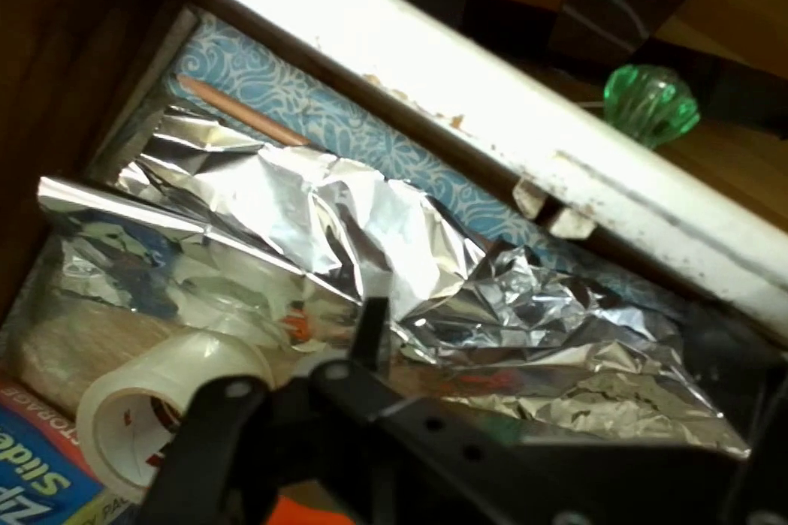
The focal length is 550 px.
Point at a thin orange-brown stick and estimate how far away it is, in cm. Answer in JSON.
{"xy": [244, 112], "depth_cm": 23.6}
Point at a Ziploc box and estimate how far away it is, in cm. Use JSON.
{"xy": [16, 458], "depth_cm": 22.5}
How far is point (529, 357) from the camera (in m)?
0.208
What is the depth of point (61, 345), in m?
0.255
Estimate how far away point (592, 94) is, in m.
0.874
